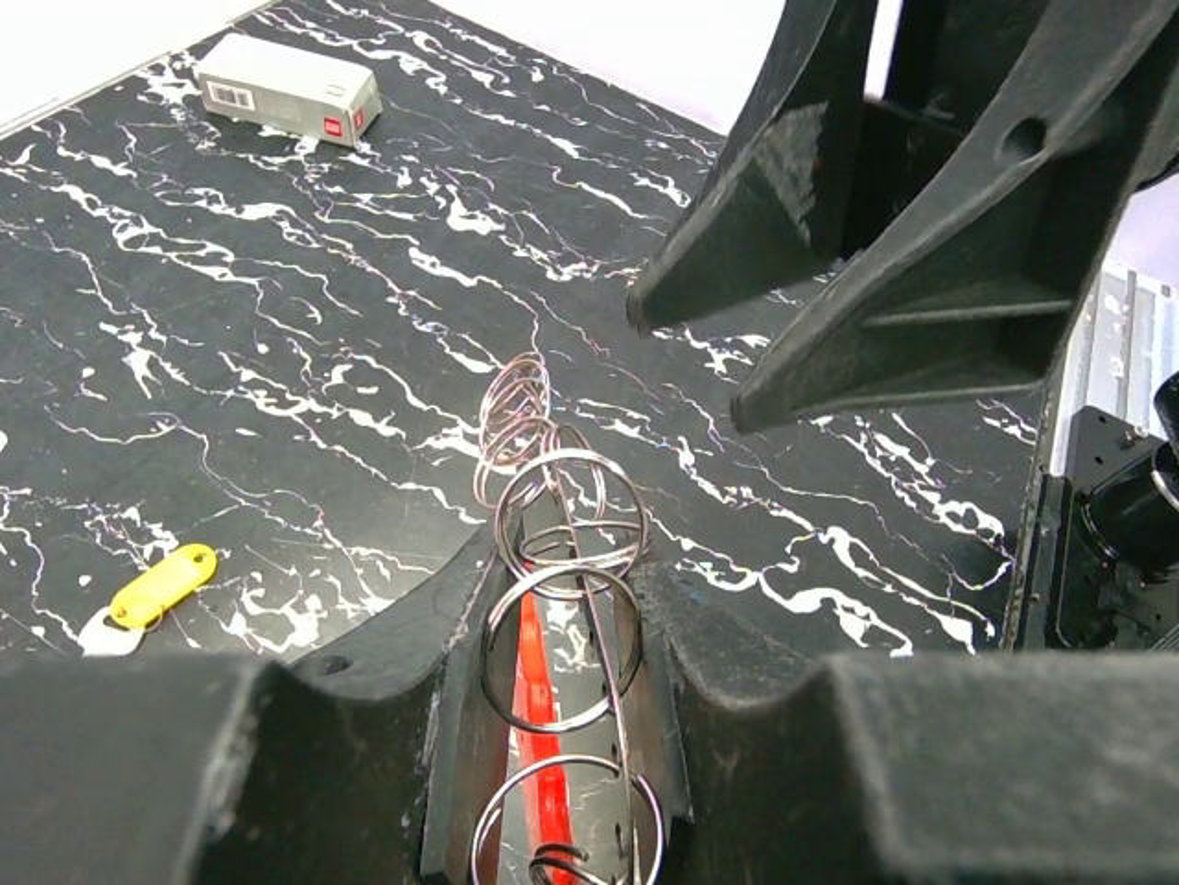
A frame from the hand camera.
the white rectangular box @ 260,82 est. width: 6 cm
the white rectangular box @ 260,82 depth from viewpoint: 51 cm
